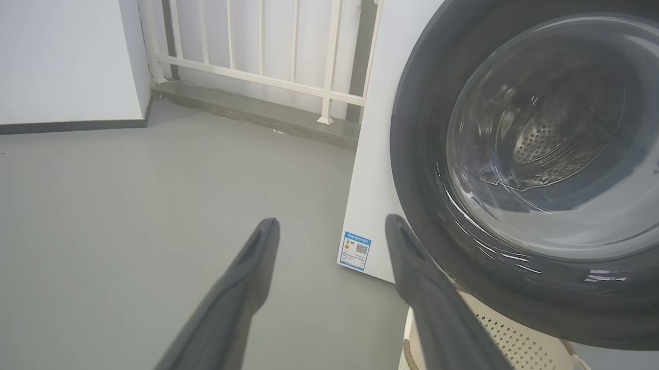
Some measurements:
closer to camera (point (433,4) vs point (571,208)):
Point (433,4)
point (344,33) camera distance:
1030 mm
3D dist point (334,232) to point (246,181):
340 mm
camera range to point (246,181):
882 mm
